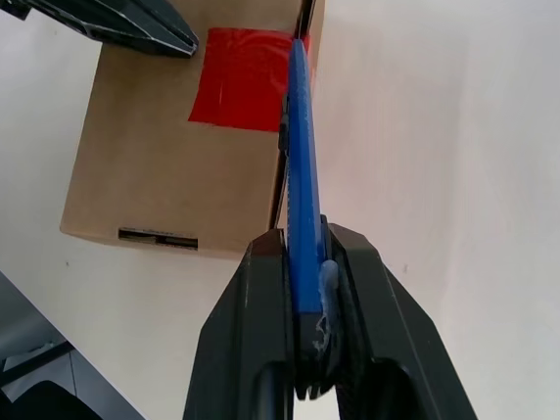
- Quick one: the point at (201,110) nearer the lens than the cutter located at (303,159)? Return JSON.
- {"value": false}
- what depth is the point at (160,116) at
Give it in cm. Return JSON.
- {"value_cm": 14.1}
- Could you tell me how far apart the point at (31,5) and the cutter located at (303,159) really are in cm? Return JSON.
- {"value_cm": 11.1}
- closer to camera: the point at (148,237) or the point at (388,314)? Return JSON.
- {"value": "point at (388,314)"}
